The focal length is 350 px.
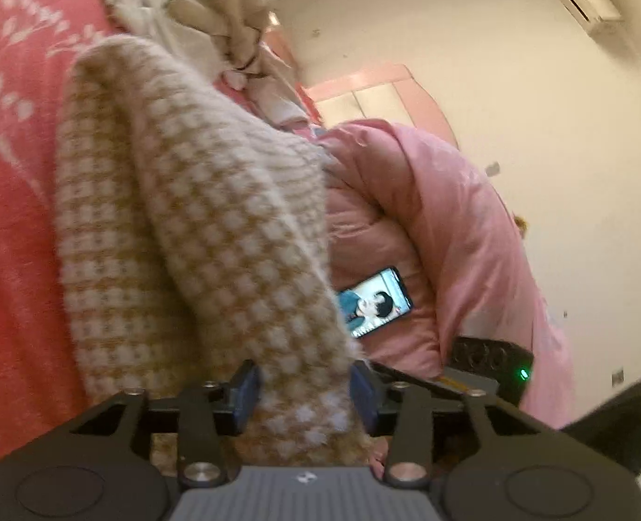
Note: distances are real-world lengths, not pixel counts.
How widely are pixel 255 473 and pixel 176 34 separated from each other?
43.7cm

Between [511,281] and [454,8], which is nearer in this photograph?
[511,281]

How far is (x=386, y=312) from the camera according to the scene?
19.11 inches

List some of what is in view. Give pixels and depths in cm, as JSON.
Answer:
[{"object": "pink duvet", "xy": [456, 231], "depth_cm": 44.9}, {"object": "checked sweater", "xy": [190, 231], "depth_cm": 13.2}, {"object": "phone", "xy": [375, 308], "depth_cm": 48.5}]

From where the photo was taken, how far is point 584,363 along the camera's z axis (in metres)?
1.19

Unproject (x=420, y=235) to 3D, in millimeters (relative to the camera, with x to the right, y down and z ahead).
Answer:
(146, -37, 491)

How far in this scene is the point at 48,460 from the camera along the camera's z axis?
0.04 metres

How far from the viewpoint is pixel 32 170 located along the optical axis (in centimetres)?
12.4

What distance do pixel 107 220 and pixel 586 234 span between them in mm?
1702

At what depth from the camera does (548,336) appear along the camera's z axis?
1.492 feet

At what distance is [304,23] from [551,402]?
6.333 feet

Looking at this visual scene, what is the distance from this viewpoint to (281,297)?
13.8cm

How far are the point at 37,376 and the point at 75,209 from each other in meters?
0.08

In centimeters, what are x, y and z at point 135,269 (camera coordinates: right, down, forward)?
(-8.2, 0.3, 13.7)

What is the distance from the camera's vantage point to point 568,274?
4.048ft

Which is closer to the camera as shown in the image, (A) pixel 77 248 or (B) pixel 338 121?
(A) pixel 77 248

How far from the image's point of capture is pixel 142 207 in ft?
0.47

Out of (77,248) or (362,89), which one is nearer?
(77,248)
